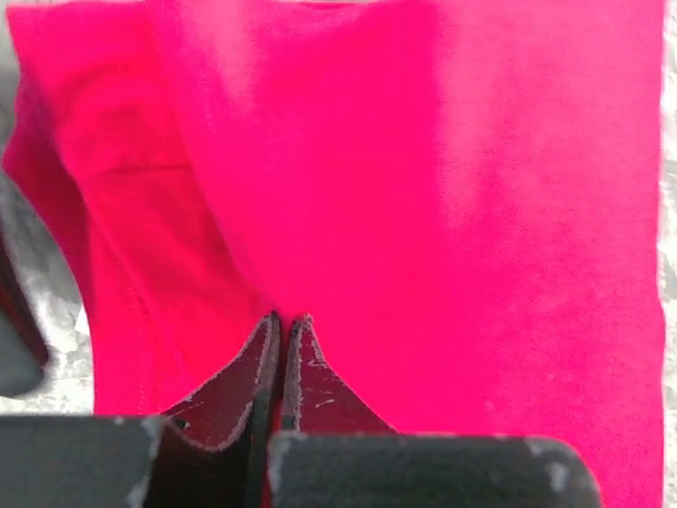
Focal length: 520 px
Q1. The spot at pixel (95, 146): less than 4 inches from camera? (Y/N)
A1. N

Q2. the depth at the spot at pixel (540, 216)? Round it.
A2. 20 centimetres

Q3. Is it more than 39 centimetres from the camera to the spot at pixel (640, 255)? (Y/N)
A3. N

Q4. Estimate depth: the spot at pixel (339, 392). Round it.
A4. 9 centimetres

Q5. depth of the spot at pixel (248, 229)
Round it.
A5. 19 centimetres

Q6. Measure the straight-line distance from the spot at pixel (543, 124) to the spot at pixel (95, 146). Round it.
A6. 17 centimetres

